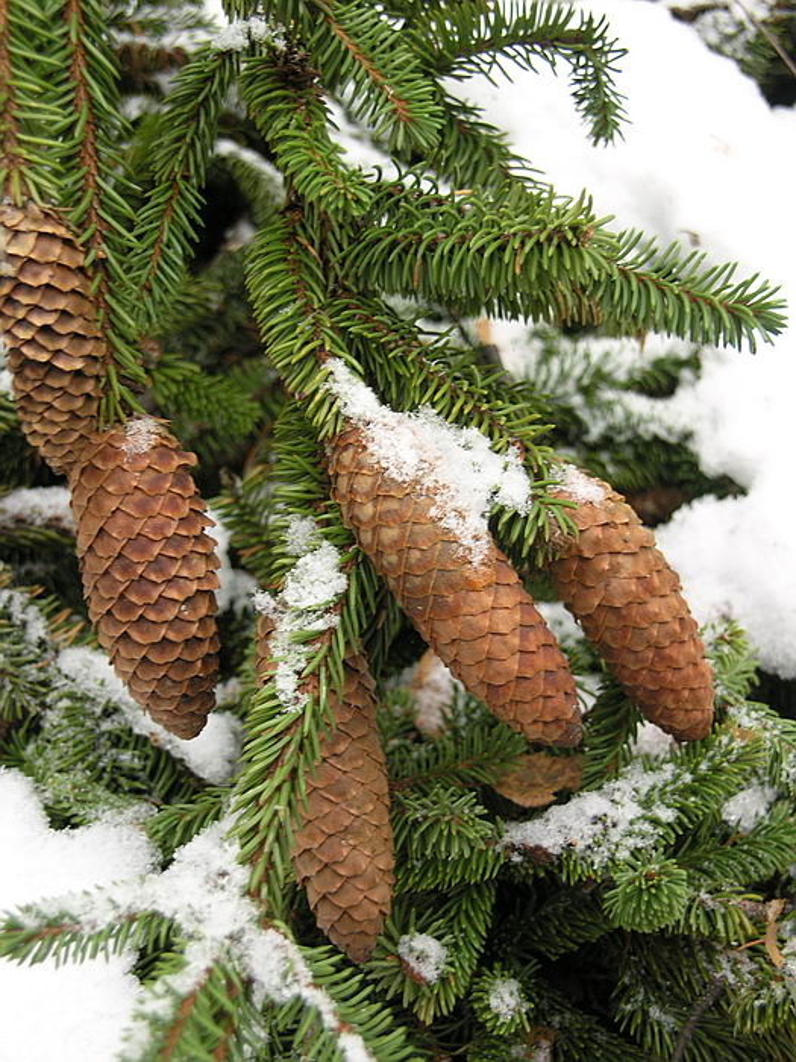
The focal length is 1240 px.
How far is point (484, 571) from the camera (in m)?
0.371
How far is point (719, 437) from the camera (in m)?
0.578
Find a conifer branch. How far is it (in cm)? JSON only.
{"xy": [179, 179], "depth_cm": 43.3}
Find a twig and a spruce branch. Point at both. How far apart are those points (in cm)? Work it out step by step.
Twig: pixel (698, 1017), depth ≈ 43.1 cm
Spruce branch: pixel (551, 267), depth ≈ 38.2 cm
Offset across the image ≈ 25.7 cm
Depth offset = 43.1 − 38.2 = 4.9 cm
Distance = √(offset across the image² + depth offset²) = √(25.7² + 4.9²) = 26.2 cm
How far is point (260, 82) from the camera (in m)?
0.417
